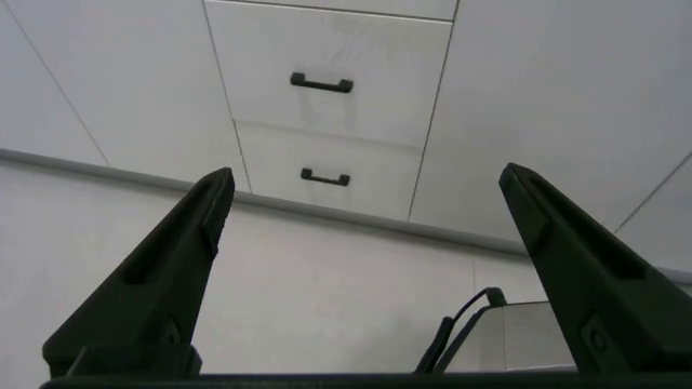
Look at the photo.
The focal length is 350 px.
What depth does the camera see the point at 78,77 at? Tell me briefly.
The scene depth at the point at 78,77 is 69.0 centimeters.
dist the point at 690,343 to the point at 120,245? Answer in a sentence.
In the real scene, the point at 690,343 and the point at 120,245 are separated by 97.8 centimeters, point to point.
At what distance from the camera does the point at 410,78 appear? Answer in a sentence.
The point at 410,78 has a depth from the camera of 53.3 centimeters.
